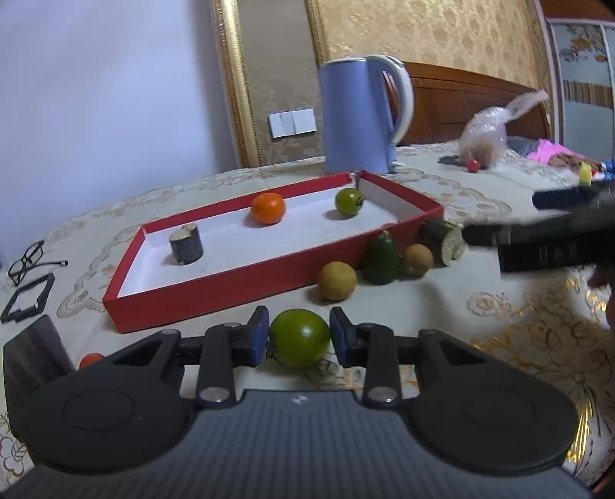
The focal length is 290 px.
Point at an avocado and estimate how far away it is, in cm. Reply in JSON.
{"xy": [381, 259], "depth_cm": 21.2}
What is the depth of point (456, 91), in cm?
117.5
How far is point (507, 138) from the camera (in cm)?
126.0
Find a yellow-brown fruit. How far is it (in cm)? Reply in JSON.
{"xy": [336, 280], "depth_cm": 20.0}
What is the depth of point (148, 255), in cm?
32.8
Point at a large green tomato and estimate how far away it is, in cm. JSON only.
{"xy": [300, 337], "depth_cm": 13.9}
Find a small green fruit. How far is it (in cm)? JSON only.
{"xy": [349, 200], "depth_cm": 33.4}
